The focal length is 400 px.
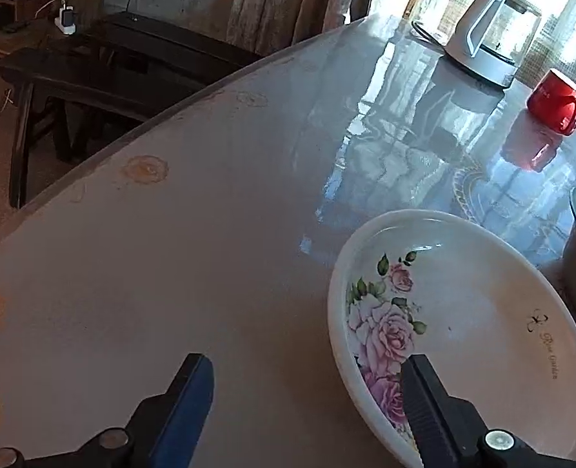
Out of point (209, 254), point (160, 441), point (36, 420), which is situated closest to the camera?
point (160, 441)

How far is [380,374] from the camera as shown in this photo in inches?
6.11

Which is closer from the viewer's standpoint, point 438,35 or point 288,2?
point 438,35

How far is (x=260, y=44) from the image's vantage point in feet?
3.883

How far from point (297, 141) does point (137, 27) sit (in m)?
1.309

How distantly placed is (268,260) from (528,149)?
0.402 m

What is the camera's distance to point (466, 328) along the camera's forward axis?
191mm

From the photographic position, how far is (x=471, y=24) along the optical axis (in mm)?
488

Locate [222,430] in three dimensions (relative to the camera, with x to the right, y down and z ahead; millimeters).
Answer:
(-25, 72, 131)

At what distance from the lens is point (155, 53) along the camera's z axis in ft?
3.587

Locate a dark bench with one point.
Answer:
(103, 64)

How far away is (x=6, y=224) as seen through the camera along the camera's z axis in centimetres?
16.4

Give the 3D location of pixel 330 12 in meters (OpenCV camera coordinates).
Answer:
(0.104, -0.581, 0.917)

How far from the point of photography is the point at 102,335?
0.144 m

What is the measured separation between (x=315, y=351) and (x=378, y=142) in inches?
7.77

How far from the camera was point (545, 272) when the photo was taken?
0.253 metres

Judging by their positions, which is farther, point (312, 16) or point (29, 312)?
point (312, 16)

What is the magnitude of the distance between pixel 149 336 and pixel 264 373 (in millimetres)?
49
